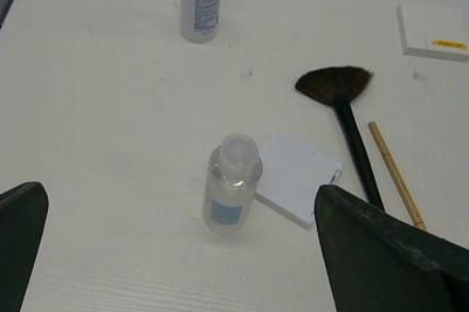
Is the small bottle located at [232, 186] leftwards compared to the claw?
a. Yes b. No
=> b. No
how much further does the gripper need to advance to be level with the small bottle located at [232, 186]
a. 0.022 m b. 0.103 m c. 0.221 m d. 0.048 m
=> b. 0.103 m
